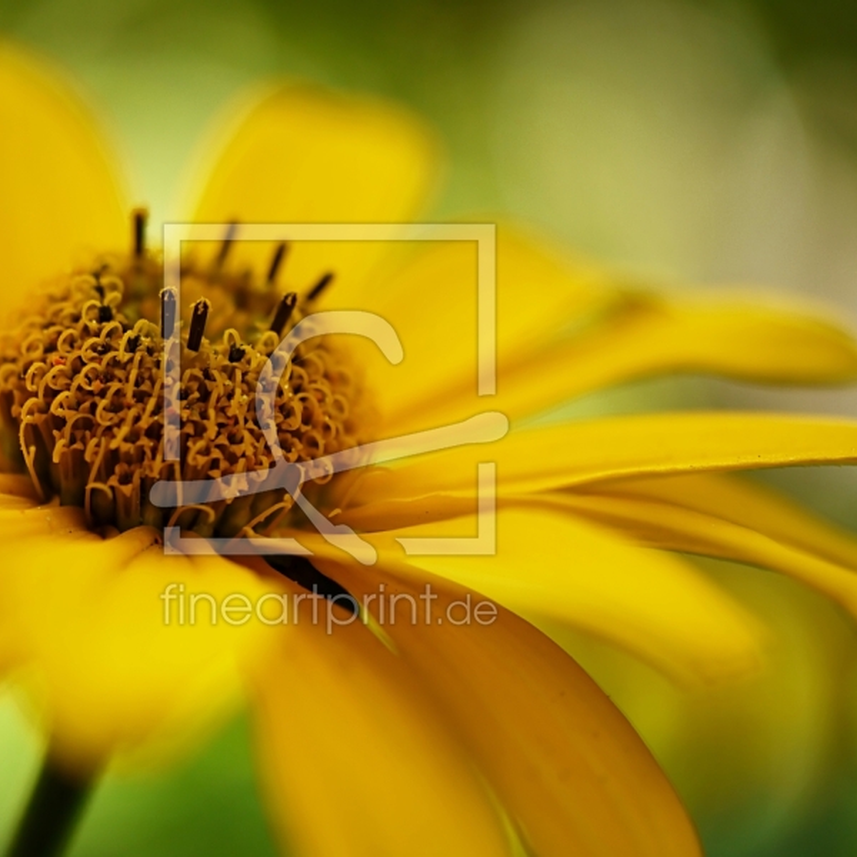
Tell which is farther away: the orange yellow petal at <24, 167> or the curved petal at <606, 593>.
Looks like the orange yellow petal.
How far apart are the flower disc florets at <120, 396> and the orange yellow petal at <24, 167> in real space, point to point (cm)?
roughly 2.3cm
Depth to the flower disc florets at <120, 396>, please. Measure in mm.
Somewhere near 73mm.
